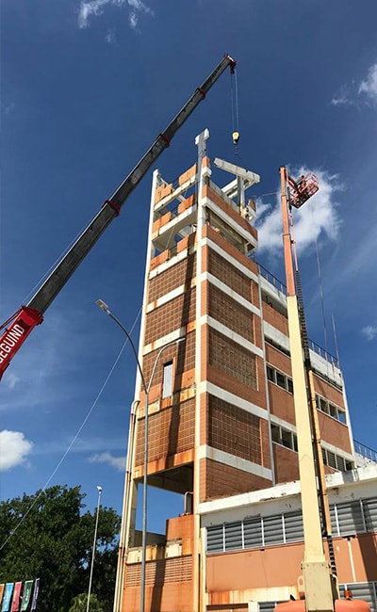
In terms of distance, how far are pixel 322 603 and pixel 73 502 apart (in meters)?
46.3

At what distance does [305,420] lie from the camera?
64.4 feet

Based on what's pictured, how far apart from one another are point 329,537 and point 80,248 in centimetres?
1728

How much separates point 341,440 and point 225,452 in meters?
18.3

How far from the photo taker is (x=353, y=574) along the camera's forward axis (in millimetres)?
18719

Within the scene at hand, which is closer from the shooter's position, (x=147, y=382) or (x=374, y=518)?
(x=374, y=518)

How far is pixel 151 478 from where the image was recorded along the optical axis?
3112 centimetres

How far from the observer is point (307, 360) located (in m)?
21.7

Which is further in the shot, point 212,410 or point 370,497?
point 212,410

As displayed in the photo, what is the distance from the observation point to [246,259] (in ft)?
125

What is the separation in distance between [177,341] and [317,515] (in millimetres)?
14660

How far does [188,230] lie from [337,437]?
70.6 feet

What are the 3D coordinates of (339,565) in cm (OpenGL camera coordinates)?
(586, -1007, -1922)

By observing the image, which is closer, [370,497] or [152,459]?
[370,497]

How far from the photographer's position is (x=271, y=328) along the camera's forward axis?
38.3m

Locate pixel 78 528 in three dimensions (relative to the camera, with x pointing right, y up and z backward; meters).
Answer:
(-11.86, -24.08, -53.56)

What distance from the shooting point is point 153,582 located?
82.7ft

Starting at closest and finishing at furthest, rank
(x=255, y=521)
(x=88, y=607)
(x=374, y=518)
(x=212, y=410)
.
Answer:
(x=374, y=518) < (x=255, y=521) < (x=212, y=410) < (x=88, y=607)

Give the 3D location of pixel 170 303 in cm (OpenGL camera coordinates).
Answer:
(-128, 16, -3462)

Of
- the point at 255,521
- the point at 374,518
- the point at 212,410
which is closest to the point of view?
the point at 374,518

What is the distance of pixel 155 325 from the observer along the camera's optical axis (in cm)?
3472

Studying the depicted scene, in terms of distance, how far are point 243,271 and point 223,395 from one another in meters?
11.0

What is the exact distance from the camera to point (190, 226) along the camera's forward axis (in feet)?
133
